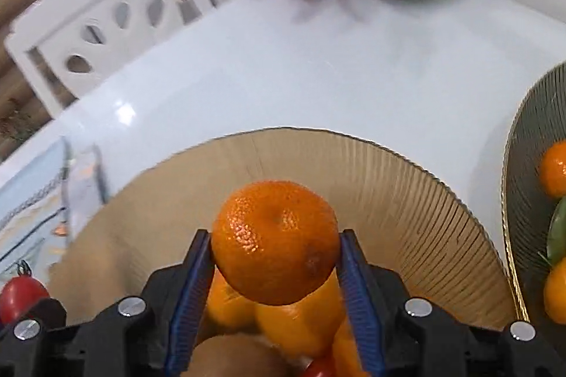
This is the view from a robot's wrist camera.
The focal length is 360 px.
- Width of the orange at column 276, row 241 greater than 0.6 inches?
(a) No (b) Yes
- (b)
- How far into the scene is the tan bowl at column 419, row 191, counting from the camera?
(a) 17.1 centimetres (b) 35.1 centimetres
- (a)
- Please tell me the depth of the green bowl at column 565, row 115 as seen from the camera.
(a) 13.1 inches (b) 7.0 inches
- (b)
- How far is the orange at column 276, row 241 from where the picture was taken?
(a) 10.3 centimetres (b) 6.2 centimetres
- (a)
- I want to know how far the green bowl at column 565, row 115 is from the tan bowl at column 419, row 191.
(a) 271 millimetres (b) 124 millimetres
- (b)
